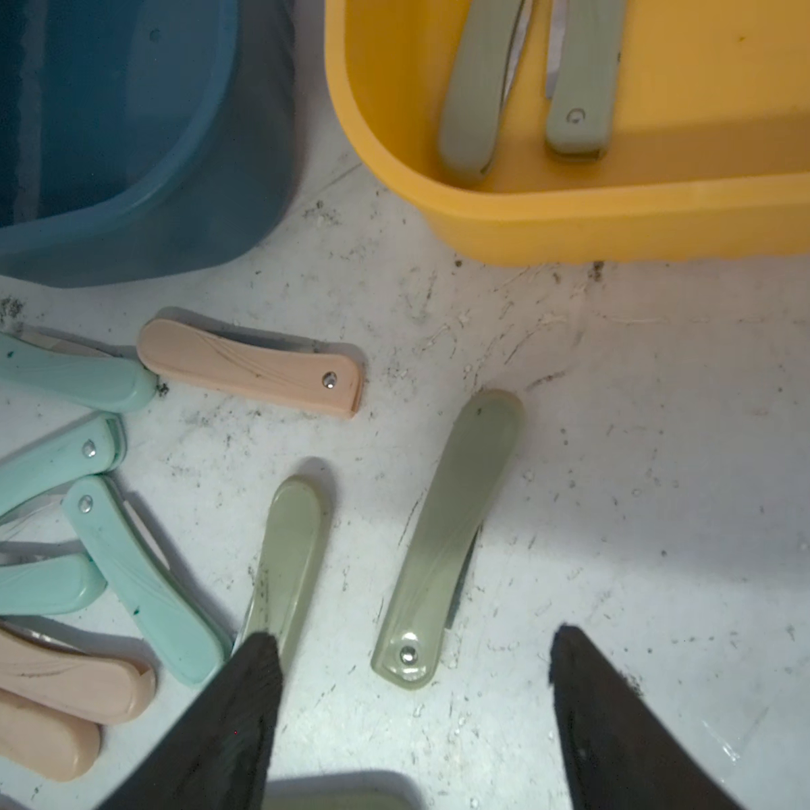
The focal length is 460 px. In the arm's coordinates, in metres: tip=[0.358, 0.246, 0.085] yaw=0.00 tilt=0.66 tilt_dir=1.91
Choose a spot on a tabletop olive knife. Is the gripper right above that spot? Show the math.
Tabletop olive knife: pixel (447, 534)
Spot straight below the gripper: (458, 587)
Error right in the picture ~ -0.004 m
Error up in the picture ~ 0.016 m
Picture right, in the arm's axes = (cos(yaw), sin(yaw)) = (cos(0.00), sin(0.00)) = (1.000, 0.000)
Picture up, in the arm's axes = (-sin(yaw), cos(yaw)) = (0.000, 1.000)
Move = error right * picture right + error up * picture up = -0.004 * (1.000, 0.000) + 0.016 * (0.000, 1.000) = (-0.004, 0.016) m
New position = tip + move = (0.358, 0.246) + (-0.004, 0.016) = (0.354, 0.262) m
Length of the move = sqrt((-0.004)**2 + 0.016**2) = 0.016 m
Lined up (within 0.02 m)? 0.016 < 0.02, so yes
